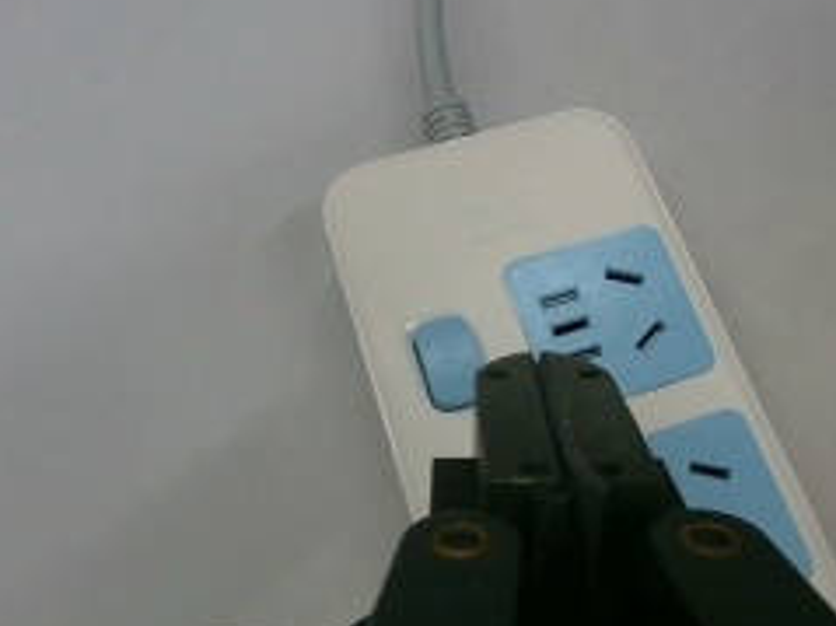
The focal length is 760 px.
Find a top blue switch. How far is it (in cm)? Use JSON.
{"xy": [445, 347], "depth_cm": 15.0}
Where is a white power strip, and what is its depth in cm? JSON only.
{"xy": [508, 250], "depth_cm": 15.9}
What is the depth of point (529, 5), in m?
0.222
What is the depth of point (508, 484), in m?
0.072
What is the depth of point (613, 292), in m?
0.156
